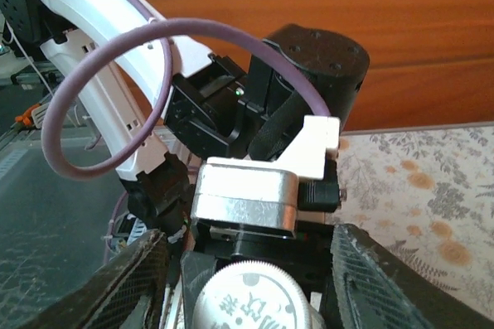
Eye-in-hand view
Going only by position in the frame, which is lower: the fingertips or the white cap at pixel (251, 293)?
The white cap at pixel (251, 293)
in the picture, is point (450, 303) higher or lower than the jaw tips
Lower
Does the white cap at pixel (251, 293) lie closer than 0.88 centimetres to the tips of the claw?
No
